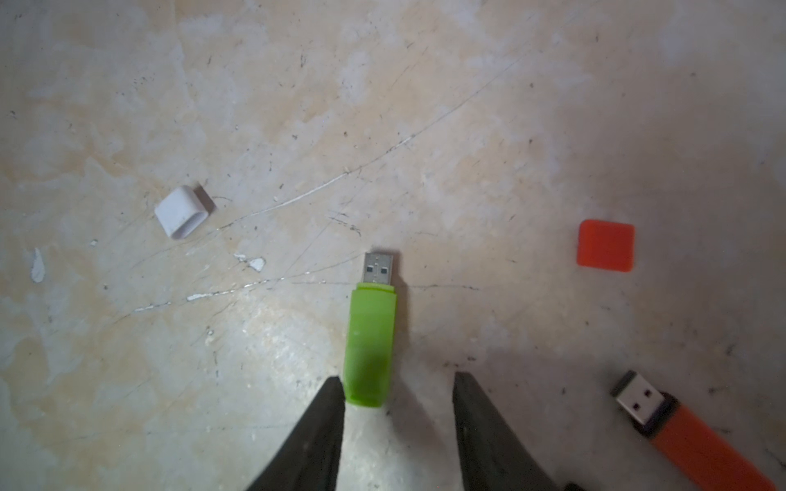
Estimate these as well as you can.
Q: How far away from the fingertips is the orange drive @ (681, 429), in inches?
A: Roughly 4 inches
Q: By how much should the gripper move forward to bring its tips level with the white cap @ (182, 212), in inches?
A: Roughly 2 inches
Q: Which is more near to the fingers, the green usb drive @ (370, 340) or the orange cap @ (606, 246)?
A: The green usb drive
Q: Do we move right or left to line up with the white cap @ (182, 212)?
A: Left
